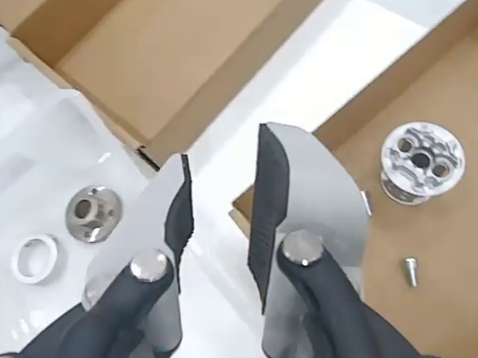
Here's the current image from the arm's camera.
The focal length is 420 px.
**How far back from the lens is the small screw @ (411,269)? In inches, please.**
12.6 in

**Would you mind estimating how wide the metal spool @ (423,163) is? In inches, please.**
2.3 in

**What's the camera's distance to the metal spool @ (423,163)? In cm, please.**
30.9 cm

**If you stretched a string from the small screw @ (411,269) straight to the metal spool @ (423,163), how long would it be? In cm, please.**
8.4 cm

